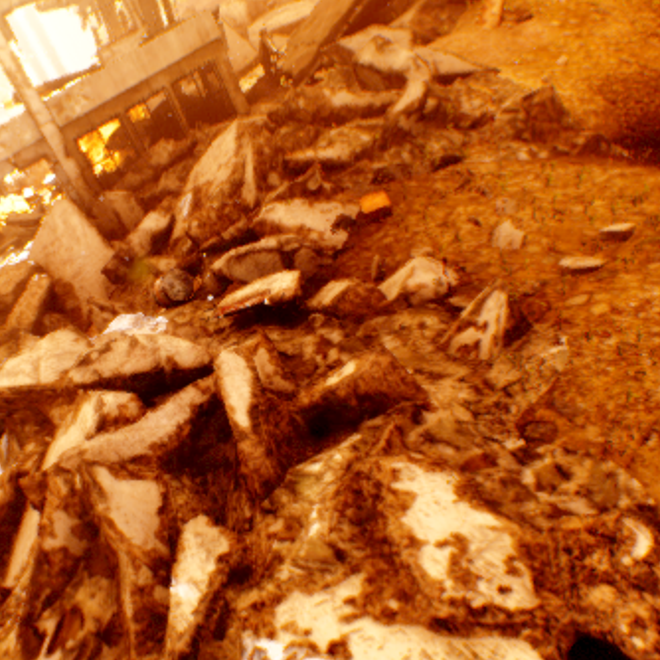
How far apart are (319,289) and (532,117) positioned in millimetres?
5906

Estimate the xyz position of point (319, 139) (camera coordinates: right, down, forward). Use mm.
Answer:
(-314, -3548, 12226)

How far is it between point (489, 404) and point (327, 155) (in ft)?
21.4

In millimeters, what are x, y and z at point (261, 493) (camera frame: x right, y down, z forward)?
(-618, 1421, 5399)

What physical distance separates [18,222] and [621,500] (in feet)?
60.5

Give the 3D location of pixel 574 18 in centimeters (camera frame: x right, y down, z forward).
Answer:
(543, -718, 1645)

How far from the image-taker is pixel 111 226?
14666 mm

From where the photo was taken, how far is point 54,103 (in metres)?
14.5

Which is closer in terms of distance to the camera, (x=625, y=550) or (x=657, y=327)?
(x=625, y=550)

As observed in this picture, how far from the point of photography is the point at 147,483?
5.52 m

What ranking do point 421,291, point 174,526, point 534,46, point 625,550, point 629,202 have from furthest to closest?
point 534,46, point 629,202, point 421,291, point 174,526, point 625,550

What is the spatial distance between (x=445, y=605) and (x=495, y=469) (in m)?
1.74

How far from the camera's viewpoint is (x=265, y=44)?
1953 cm

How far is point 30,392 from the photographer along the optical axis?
809cm

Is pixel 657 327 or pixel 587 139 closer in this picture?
pixel 657 327

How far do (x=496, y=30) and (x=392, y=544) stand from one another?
14.9 metres

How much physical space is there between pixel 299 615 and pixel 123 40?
15.0 meters

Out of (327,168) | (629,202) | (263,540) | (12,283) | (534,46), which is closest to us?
(263,540)

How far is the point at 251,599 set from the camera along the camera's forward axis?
4328 millimetres

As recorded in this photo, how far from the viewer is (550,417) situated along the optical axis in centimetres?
593

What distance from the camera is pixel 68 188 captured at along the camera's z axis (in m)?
15.3

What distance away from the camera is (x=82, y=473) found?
17.0 ft

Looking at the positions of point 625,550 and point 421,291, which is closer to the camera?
point 625,550
